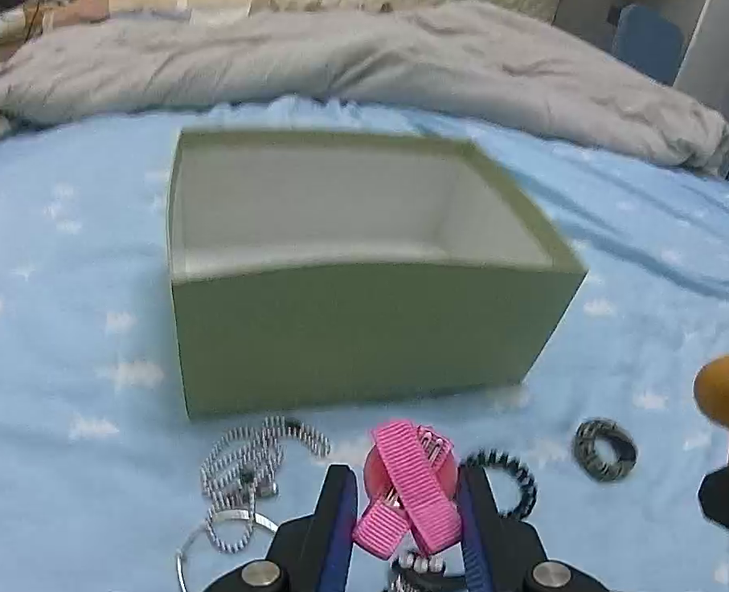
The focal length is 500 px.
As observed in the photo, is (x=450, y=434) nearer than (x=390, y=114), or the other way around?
(x=450, y=434)

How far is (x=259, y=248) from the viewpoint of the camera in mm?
418

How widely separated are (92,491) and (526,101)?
847 millimetres

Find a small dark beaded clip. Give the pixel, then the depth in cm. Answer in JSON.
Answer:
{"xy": [416, 588], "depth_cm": 21.2}

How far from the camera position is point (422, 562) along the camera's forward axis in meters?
0.218

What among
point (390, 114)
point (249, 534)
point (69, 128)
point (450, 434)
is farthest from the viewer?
point (390, 114)

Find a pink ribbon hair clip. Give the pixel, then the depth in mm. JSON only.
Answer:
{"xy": [408, 491], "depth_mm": 112}

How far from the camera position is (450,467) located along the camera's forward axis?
11.9cm

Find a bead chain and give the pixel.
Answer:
[247, 463]

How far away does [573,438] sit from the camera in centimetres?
31.2

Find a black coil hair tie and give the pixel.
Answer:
(509, 475)

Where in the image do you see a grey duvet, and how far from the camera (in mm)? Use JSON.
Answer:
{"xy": [336, 70], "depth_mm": 727}

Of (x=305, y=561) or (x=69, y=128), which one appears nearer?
(x=305, y=561)

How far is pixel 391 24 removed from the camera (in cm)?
118.9

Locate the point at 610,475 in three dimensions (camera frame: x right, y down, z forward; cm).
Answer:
(16.4, 11.8, 28.6)

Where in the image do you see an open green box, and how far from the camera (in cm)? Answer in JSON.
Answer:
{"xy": [368, 287], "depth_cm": 25.3}

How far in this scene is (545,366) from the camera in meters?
0.368

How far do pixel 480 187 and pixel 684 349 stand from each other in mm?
264

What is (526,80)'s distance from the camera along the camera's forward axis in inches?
34.38

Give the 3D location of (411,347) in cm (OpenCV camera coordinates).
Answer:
(2.7, 3.0, 29.1)

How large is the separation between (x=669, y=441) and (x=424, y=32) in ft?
3.841

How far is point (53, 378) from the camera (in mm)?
285

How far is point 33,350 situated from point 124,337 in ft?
0.243
